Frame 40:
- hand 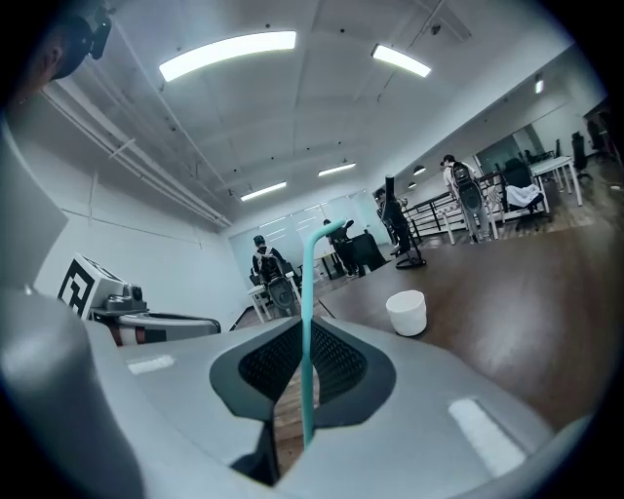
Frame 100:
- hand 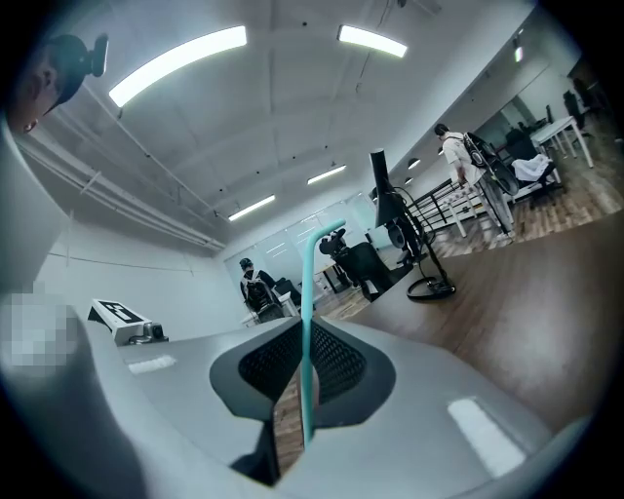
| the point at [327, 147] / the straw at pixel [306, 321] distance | 15.4 ft |
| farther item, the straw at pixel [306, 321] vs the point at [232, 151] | The point at [232, 151] |
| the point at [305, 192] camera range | 15.0 ft |
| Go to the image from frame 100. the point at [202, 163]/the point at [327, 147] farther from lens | The point at [327, 147] |
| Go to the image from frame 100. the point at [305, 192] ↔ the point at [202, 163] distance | 9.9 ft |
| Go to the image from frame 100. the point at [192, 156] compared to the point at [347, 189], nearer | The point at [192, 156] |
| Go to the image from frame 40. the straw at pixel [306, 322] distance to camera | 0.3 ft |
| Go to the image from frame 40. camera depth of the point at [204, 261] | 9.3 ft |
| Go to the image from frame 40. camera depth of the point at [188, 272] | 7.1 ft |
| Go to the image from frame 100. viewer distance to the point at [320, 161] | 13.8 ft |
